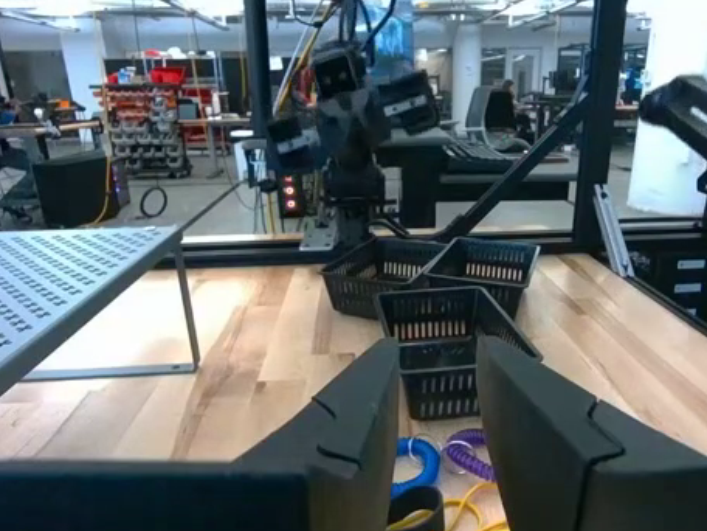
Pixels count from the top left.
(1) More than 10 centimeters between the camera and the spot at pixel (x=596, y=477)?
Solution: No.
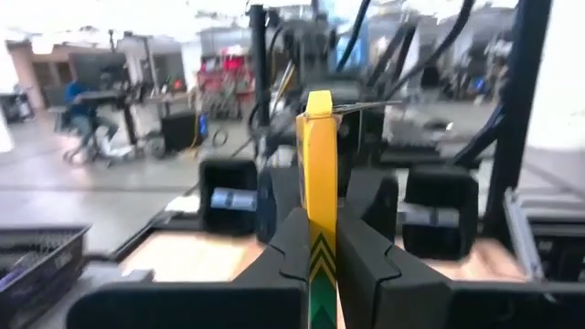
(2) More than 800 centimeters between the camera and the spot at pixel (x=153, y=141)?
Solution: No.
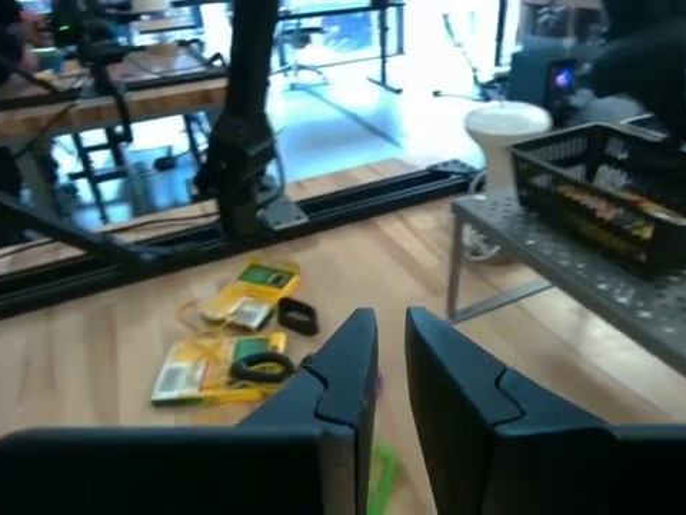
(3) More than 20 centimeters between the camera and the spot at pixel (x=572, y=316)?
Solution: Yes.
